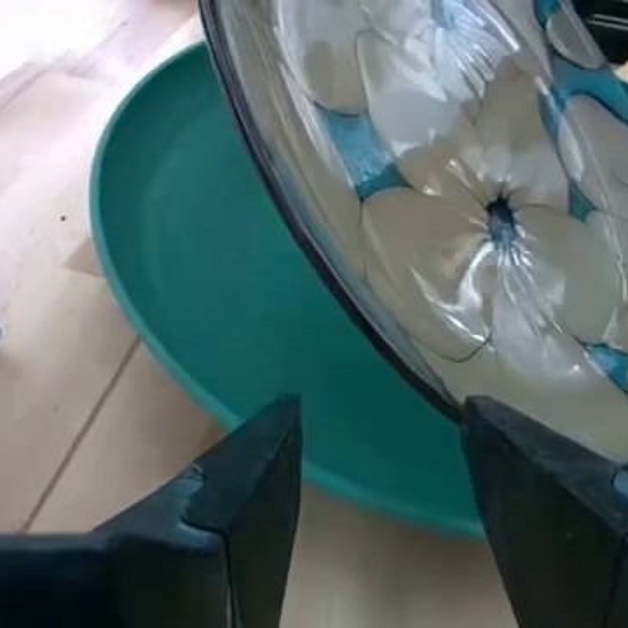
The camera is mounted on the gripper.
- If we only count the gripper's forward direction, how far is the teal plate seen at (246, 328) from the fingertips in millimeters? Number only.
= 76
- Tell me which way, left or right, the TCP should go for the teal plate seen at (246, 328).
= left
